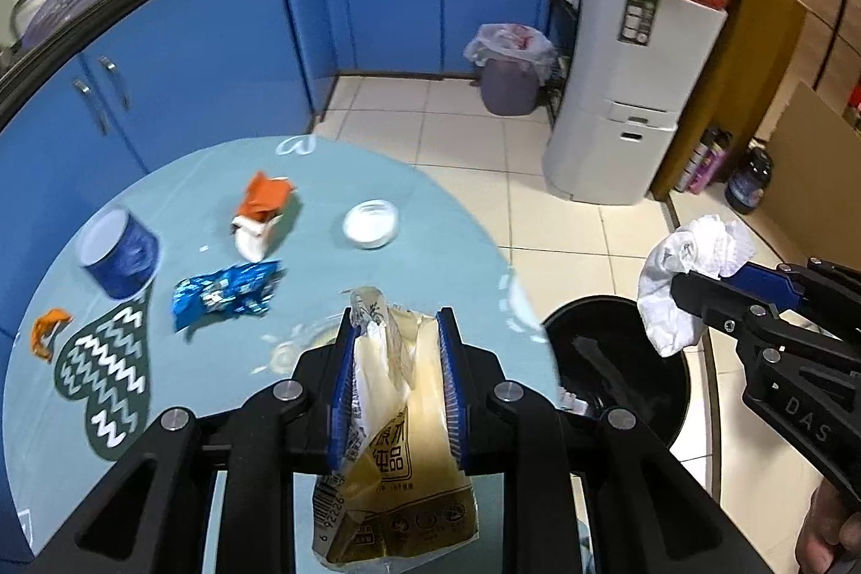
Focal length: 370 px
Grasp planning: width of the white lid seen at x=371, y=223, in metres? Measured across, the white lid seen at x=371, y=223 comes to 0.044 m.
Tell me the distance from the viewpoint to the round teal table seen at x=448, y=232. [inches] Looking through the camera, the round teal table seen at x=448, y=232 is about 11.5 in away.
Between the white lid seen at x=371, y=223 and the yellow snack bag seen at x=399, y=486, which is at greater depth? In this photo, of the white lid seen at x=371, y=223 and the yellow snack bag seen at x=399, y=486, the more distant one is the white lid.
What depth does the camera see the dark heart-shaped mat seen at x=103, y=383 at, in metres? Looking through the camera, the dark heart-shaped mat seen at x=103, y=383 is about 0.223 m away.
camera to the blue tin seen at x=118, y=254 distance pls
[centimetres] The blue tin seen at x=118, y=254 lies at roughly 24.9 cm from the camera.
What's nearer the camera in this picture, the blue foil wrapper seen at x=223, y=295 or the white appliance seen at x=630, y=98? Of the blue foil wrapper seen at x=223, y=295 and the white appliance seen at x=630, y=98, the camera is closer to the blue foil wrapper.
